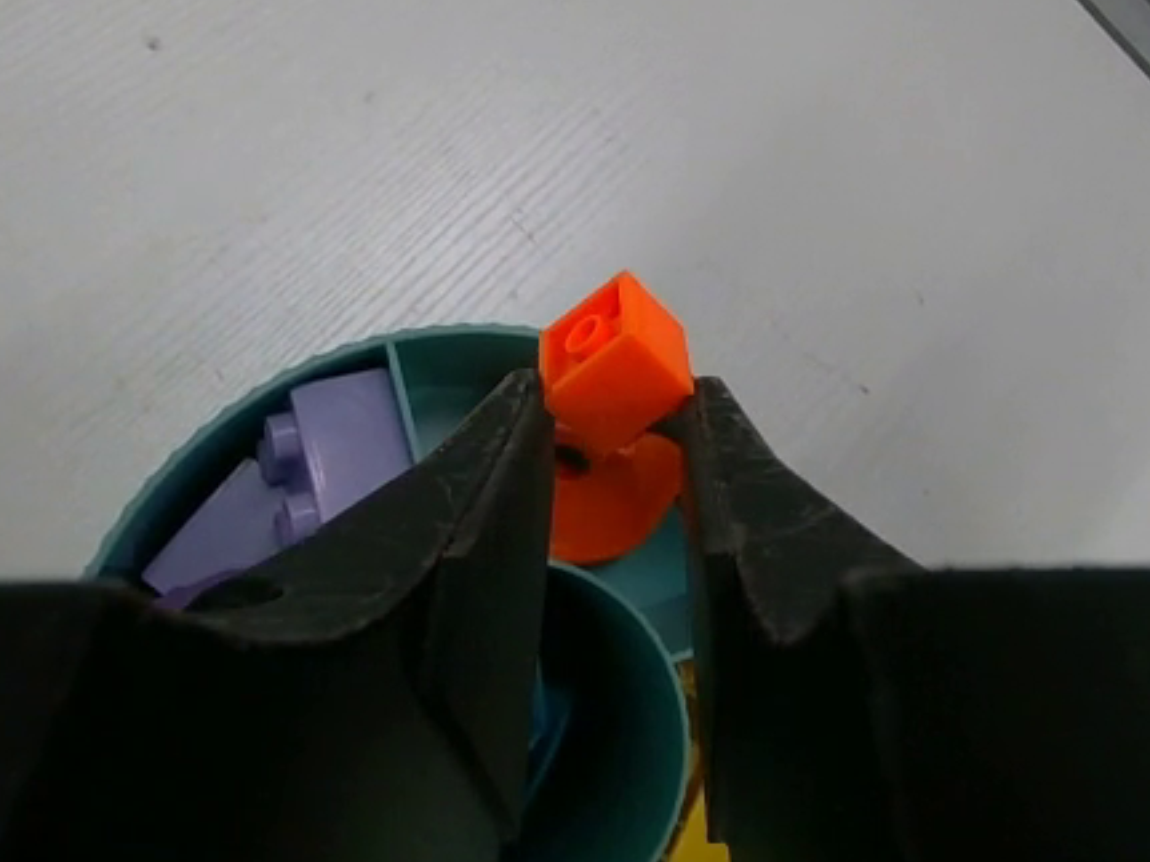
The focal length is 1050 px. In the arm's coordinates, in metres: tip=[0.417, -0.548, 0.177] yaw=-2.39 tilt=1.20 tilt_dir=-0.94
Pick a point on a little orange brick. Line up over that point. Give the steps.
Little orange brick: at (615, 353)
Spot straight below the gripper: (612, 395)
Gap right in the picture ~ -0.004 m
Gap up in the picture ~ 0.003 m
Picture right, in the arm's axes = (cos(yaw), sin(yaw)) = (cos(-2.39), sin(-2.39)) = (-0.731, -0.683)
Picture up, in the arm's axes = (-sin(yaw), cos(yaw)) = (0.683, -0.731)
Move = gap right * picture right + gap up * picture up = -0.004 * (-0.731, -0.683) + 0.003 * (0.683, -0.731) = (0.005, 0.001) m
Goal = tip + move = (0.417, -0.548) + (0.005, 0.001) = (0.422, -0.547) m
Length of the move = sqrt(0.005**2 + 0.001**2) = 0.005 m
Lined up before moving (within 0.02 m)? 0.005 < 0.02, so yes
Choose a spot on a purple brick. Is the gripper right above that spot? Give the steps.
Purple brick: at (326, 436)
Spot straight below the gripper: (612, 395)
Gap right in the picture ~ -0.040 m
Gap up in the picture ~ 0.001 m
Picture right, in the arm's axes = (cos(yaw), sin(yaw)) = (cos(-2.39), sin(-2.39)) = (-0.731, -0.683)
Picture up, in the arm's axes = (-sin(yaw), cos(yaw)) = (0.683, -0.731)
Move = gap right * picture right + gap up * picture up = -0.040 * (-0.731, -0.683) + 0.001 * (0.683, -0.731) = (0.030, 0.027) m
Goal = tip + move = (0.417, -0.548) + (0.030, 0.027) = (0.447, -0.521) m
Length of the move = sqrt(0.030**2 + 0.027**2) = 0.040 m
Lined up (within 0.02 m)? 0.040 >= 0.02, so no
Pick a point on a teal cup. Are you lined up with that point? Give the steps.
Teal cup: at (615, 695)
Spot straight below the gripper: (612, 395)
Gap right in the picture ~ 0.015 m
Gap up in the picture ~ -0.045 m
Picture right, in the arm's axes = (cos(yaw), sin(yaw)) = (cos(-2.39), sin(-2.39)) = (-0.731, -0.683)
Picture up, in the arm's axes = (-sin(yaw), cos(yaw)) = (0.683, -0.731)
Move = gap right * picture right + gap up * picture up = 0.015 * (-0.731, -0.683) + (-0.045) * (0.683, -0.731) = (-0.042, 0.023) m
Goal = tip + move = (0.417, -0.548) + (-0.042, 0.023) = (0.375, -0.525) m
Length of the move = sqrt((-0.042)**2 + 0.023**2) = 0.048 m
Lined up (within 0.02 m)? 0.048 >= 0.02, so no
